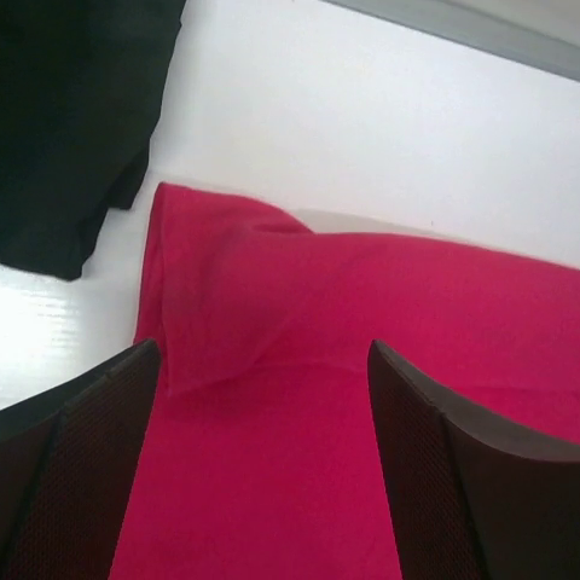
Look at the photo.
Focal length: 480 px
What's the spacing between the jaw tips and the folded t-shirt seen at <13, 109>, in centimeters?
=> The fingertips are 17.5 cm from the folded t-shirt seen at <13, 109>.
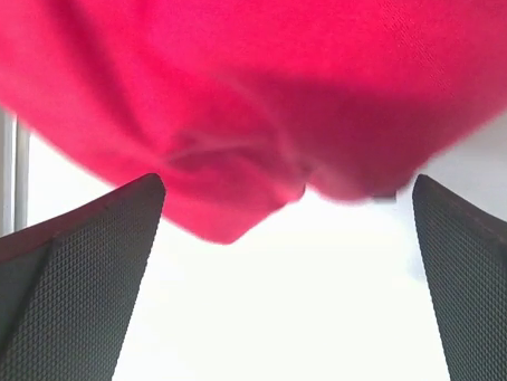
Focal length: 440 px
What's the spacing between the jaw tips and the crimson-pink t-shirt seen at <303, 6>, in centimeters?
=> The fingertips are 6.0 cm from the crimson-pink t-shirt seen at <303, 6>.
